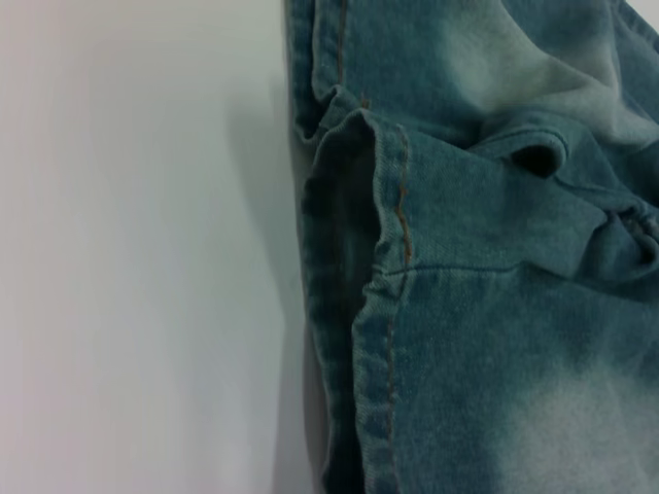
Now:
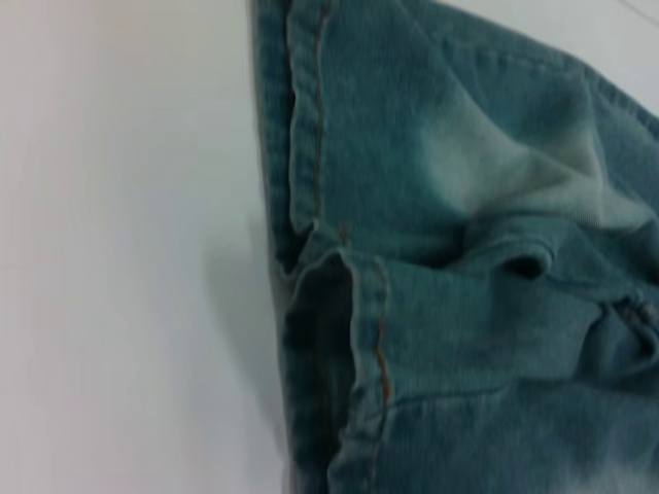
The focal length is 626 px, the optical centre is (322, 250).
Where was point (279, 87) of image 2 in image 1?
out of view
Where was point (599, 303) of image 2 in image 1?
[605, 210]
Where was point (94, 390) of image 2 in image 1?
[120, 217]
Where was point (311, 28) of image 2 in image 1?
out of view
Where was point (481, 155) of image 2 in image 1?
[501, 55]
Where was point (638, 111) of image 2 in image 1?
[655, 41]
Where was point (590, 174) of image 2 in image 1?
[607, 84]
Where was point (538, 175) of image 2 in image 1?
[555, 80]
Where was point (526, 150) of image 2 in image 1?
[546, 56]
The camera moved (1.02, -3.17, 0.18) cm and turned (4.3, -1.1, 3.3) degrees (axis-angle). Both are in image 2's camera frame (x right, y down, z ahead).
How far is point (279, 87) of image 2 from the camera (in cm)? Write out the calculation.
Same point in image 1: out of view, so can't triangulate
Estimated depth ~ 26.0 cm
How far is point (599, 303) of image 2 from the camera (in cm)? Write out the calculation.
Same point in image 1: (605, 210)
Lens distortion: small
Corrected for the turn = (605, 210) rotated by (-4.3, 1.1, -3.3) degrees = (617, 240)
Parallax in y = 240 - 303 = -63 px
Pixels from centre = 240 - 250 = -10 px
Depth = (focal length * move down - pixels from centre * move ahead) / parallax = (626 * (-3.17) - (-10) * 0.18) / (-63) = (-1984.42 - (-1.8)) / (-63) = -1982.62 / (-63) = 31.5 cm
